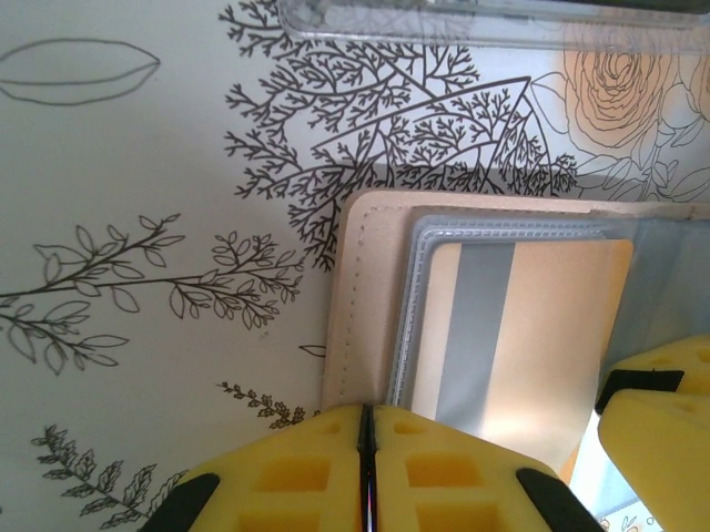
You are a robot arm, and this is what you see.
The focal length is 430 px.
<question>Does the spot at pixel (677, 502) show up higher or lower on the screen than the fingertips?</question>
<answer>Lower.</answer>
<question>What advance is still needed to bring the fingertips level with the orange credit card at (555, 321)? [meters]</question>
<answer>0.016 m.</answer>
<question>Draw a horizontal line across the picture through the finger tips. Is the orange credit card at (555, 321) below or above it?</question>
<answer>Above.</answer>
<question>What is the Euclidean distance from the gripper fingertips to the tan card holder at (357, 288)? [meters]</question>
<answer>0.032 m.</answer>
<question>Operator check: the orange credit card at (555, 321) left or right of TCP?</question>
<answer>Right.</answer>
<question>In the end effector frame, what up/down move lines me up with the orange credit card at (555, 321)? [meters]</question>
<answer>Up: 0.016 m.</answer>
